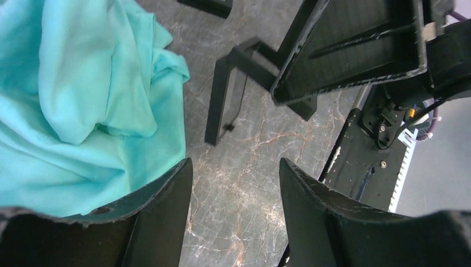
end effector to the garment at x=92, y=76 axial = 7.5 cm.
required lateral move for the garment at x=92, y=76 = Left.
